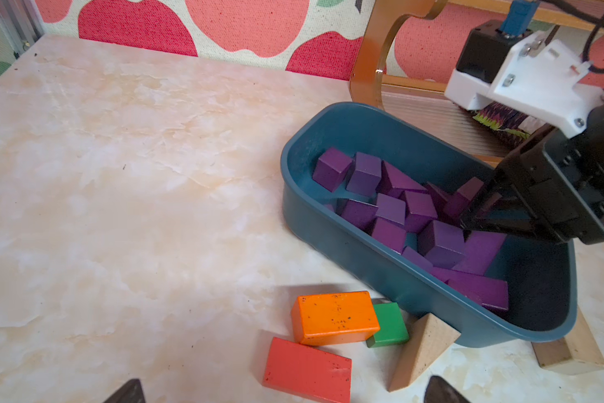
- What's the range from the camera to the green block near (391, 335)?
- about 21.5 centimetres
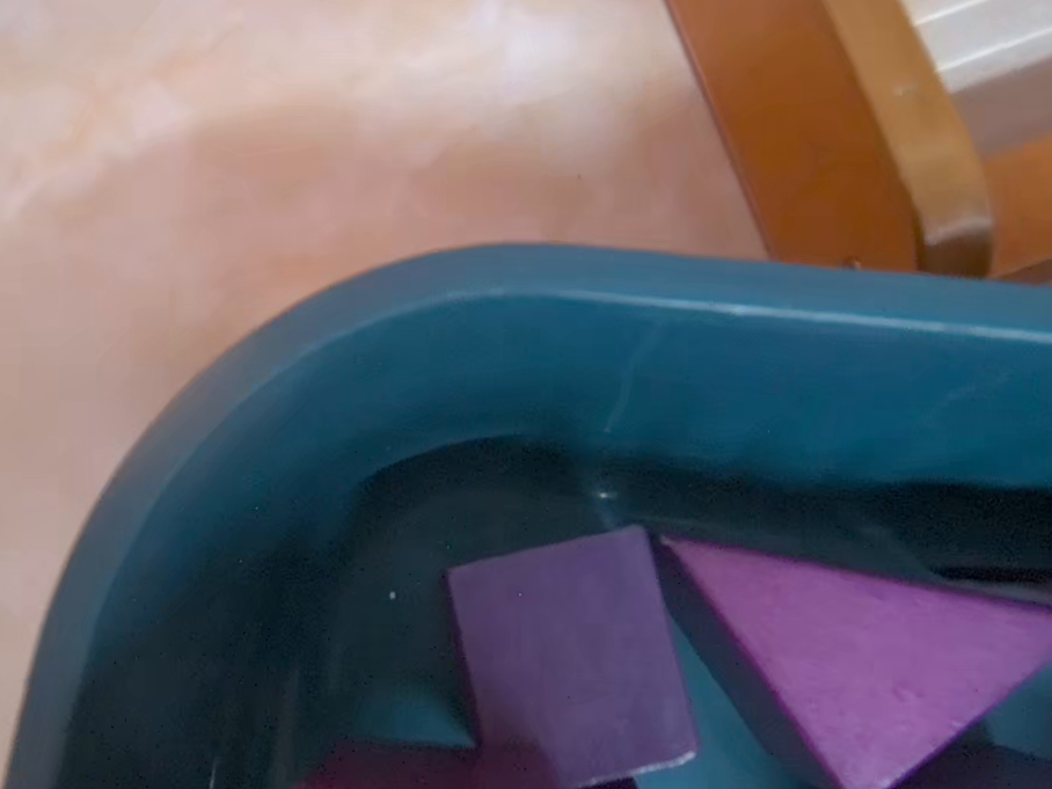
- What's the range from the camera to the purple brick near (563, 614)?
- about 10.3 centimetres
